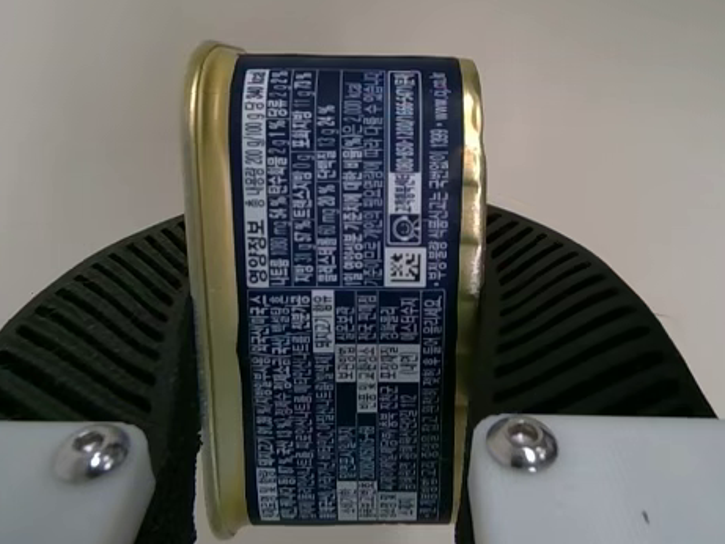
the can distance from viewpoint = 10 centimetres
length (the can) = 8 centimetres
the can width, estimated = 5 centimetres
